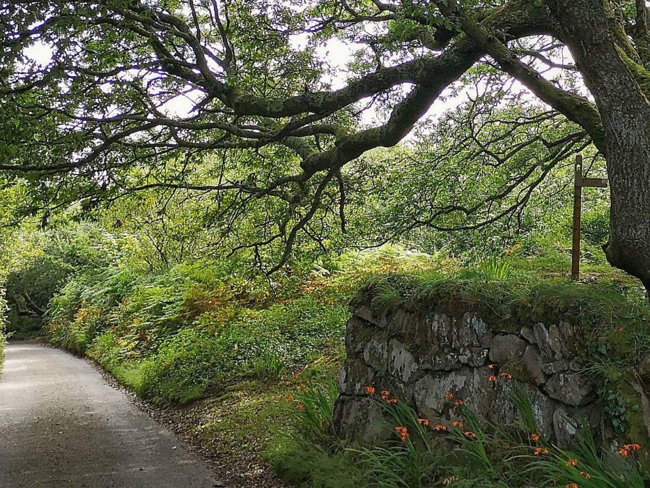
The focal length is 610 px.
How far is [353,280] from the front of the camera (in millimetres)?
12828

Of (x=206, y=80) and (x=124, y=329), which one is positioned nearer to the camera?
(x=206, y=80)

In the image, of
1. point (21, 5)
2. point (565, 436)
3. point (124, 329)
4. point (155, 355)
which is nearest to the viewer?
point (565, 436)

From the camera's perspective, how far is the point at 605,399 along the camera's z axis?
4393 mm

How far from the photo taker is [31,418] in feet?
37.0

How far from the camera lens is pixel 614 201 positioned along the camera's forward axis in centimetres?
522

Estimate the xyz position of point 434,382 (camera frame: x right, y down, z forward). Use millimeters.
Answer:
(1120, 1381, 6145)

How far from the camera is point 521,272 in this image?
775cm

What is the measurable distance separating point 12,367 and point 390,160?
13618 mm

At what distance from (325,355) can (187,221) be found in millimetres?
5084

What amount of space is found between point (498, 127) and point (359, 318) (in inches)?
144

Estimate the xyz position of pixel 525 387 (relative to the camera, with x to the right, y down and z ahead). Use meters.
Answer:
(1.74, 1.24, 5.15)

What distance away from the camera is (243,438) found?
825 cm

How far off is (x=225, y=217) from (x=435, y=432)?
5.50 meters

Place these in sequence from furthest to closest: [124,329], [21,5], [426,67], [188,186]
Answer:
[124,329] > [188,186] > [426,67] > [21,5]

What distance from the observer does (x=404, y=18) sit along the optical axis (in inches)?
276

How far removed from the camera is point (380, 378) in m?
6.83

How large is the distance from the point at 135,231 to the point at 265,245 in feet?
35.2

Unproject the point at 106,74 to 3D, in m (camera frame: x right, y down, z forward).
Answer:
(-2.39, -1.94, 7.44)

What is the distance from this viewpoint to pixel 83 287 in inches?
954

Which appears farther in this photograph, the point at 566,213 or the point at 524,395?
the point at 566,213

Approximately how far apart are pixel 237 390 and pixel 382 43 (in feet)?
18.8

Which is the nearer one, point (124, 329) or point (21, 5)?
point (21, 5)
